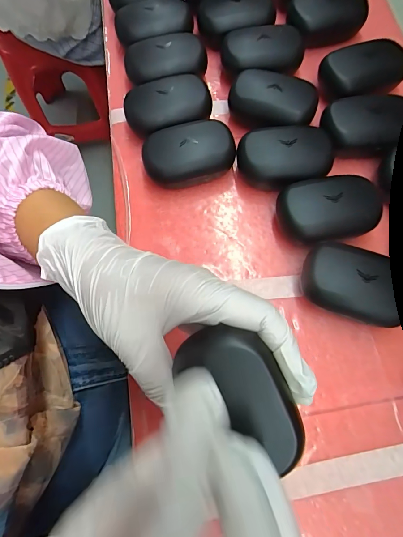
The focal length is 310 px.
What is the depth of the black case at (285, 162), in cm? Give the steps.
Edges: (237, 162), (334, 152)
Real size ≈ 9.1 cm
Apparent size = √((334 − 237)² + (162 − 152)²) = 98 px
Distance from the camera = focal length × real size / apparent size = 310 × 9.1 / 98 = 28.8 cm
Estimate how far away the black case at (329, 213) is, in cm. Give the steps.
Edges: (276, 216), (381, 200)
Real size ≈ 9.4 cm
Apparent size = √((381 − 276)² + (216 − 200)²) = 106 px
Distance from the camera = focal length × real size / apparent size = 310 × 9.4 / 106 = 27.5 cm
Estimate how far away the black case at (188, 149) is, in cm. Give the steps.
Edges: (143, 163), (235, 142)
Real size ≈ 9.0 cm
Apparent size = √((235 − 143)² + (163 − 142)²) = 94 px
Distance from the camera = focal length × real size / apparent size = 310 × 9.0 / 94 = 29.7 cm
